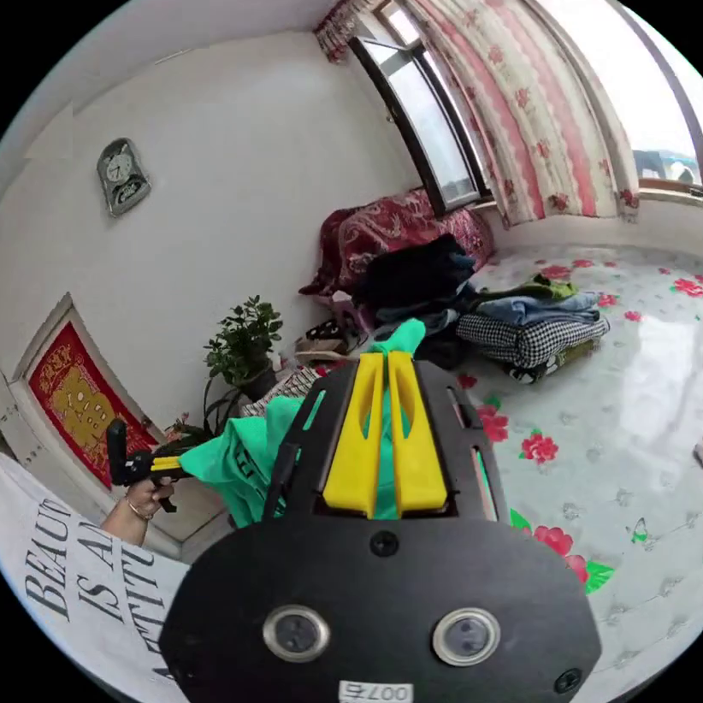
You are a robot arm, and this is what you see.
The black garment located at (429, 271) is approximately 18.1cm in width.
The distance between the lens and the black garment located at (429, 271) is 68.7cm.
